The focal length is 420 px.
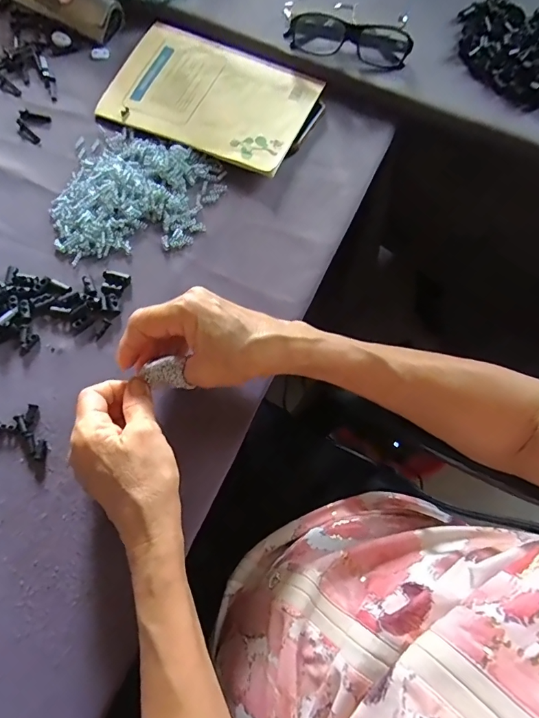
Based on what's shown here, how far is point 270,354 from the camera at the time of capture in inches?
11.44

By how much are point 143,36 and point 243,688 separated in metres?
0.656

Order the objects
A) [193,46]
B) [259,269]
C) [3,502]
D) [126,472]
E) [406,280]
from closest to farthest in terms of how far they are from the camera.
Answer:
[126,472]
[3,502]
[259,269]
[193,46]
[406,280]

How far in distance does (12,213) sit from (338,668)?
1.512 ft

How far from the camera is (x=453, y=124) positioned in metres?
0.467

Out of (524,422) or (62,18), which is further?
(62,18)

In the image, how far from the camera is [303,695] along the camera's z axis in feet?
0.866

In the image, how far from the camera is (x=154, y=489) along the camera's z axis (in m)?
0.249

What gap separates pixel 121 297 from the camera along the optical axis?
36.9 centimetres

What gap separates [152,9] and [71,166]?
9.07 inches

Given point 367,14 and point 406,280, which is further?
point 406,280

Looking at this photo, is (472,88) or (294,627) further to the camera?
(472,88)

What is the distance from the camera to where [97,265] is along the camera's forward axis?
381 millimetres

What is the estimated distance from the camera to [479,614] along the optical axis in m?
0.206

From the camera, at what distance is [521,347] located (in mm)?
732

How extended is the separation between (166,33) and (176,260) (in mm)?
298

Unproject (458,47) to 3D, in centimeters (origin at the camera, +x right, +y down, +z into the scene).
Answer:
(21.3, -35.4, 51.7)

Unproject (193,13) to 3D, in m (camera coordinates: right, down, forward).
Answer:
(-0.092, -0.408, 0.512)

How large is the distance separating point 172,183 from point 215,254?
0.291 feet

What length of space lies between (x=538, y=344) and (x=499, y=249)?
0.195 meters

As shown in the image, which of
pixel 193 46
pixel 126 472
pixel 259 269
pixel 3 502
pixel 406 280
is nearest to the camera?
pixel 126 472

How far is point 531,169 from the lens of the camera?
1.583 ft

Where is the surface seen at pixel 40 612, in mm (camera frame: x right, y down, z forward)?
(-161, 179, 276)
